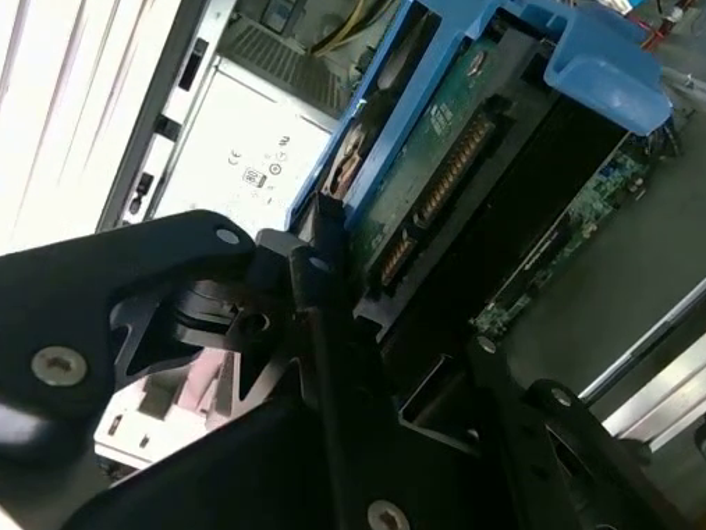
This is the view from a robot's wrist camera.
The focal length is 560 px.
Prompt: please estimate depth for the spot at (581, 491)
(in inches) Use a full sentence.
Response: From the lens, the spot at (581, 491) is about 4.0 in away.

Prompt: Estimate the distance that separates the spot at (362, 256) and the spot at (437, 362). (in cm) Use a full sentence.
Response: The straight-line distance between the spot at (362, 256) and the spot at (437, 362) is 3.0 cm.

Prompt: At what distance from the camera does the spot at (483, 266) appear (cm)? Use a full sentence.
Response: The camera sees the spot at (483, 266) at a depth of 11.8 cm.

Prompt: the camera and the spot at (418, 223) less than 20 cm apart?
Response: yes

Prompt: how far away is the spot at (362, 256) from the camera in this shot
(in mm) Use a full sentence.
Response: The spot at (362, 256) appears at a camera distance of 133 mm.

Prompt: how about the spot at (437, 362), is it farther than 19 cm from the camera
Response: no

